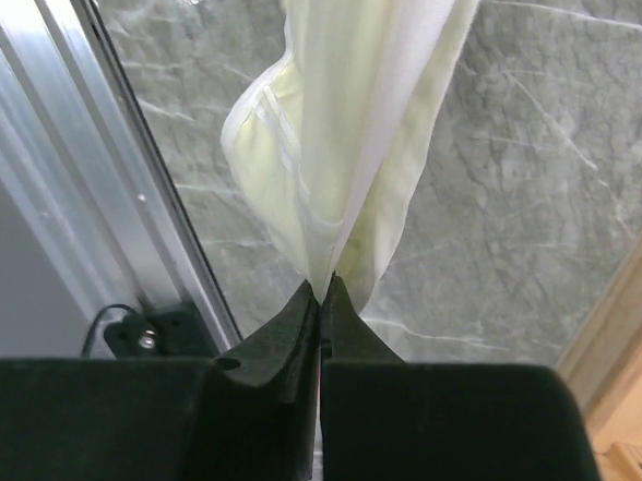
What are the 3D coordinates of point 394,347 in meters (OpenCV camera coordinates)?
(0.057, 0.083, 0.332)

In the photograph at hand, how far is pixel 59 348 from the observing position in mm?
325

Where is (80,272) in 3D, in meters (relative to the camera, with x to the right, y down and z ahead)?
(-0.164, 0.021, 0.297)

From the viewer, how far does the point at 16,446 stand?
0.031 m

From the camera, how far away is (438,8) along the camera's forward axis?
10.5 cm

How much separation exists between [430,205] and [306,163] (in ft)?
0.594

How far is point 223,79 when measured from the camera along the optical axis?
0.245 metres

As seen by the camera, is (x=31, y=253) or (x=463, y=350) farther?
(x=463, y=350)

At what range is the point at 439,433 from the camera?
0.100 feet

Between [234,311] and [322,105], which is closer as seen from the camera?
[322,105]

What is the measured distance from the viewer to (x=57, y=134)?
0.257 meters

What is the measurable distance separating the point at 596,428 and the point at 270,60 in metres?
0.332

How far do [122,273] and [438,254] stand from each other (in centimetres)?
21.8

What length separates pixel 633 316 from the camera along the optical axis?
279mm

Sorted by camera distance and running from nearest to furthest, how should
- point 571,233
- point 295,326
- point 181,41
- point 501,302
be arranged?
point 295,326
point 181,41
point 571,233
point 501,302

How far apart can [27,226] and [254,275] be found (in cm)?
14.8

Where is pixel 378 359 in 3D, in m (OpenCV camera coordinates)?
(0.010, 0.021, 0.076)

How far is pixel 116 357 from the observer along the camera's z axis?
1.054 feet

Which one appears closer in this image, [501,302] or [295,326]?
[295,326]

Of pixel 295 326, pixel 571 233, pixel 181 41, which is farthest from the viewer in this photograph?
pixel 571 233

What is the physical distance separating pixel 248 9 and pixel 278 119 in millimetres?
151

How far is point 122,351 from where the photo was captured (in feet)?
1.047

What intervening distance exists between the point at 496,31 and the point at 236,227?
0.644 feet
